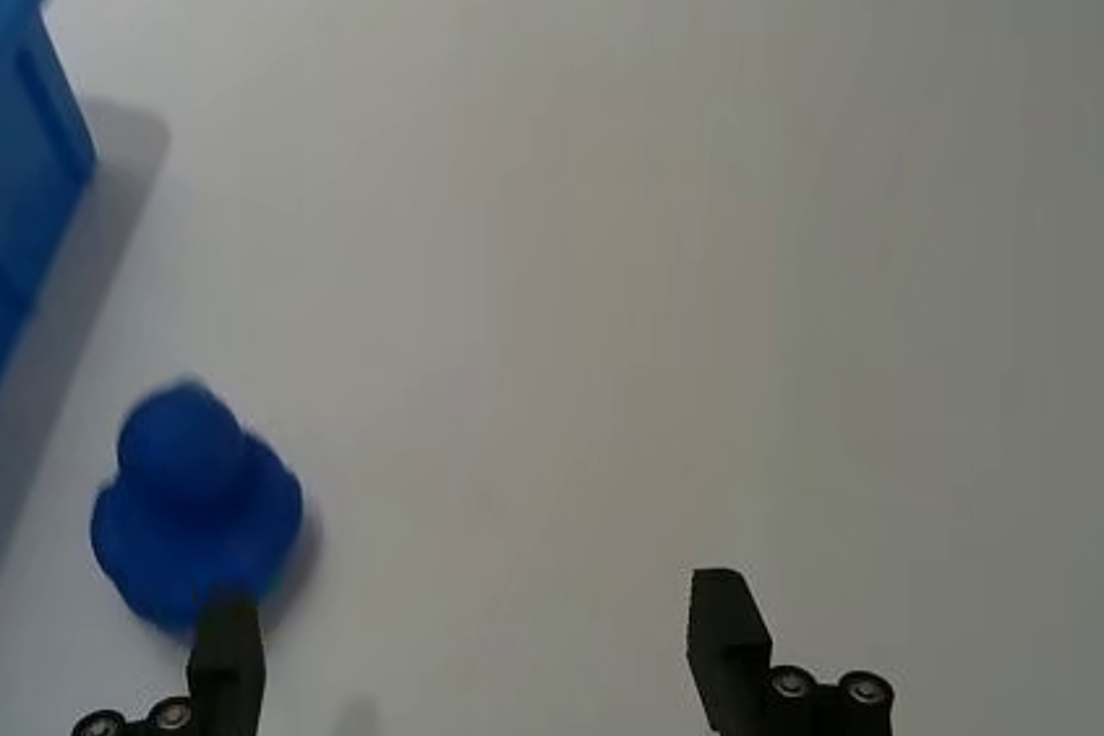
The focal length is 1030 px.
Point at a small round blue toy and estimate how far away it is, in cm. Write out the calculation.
Pixel: (197, 520)
Edge pixels: (118, 445), (264, 590)
Size in pixels = sqrt((264 - 118)^2 + (590 - 445)^2) = 206 px
True size ≈ 4.5 cm
Distance = focal length * true size / size in pixels = 1030 * 4.5 / 206 = 22.5 cm
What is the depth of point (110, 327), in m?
0.28
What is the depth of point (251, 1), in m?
0.35
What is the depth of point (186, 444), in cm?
21.3
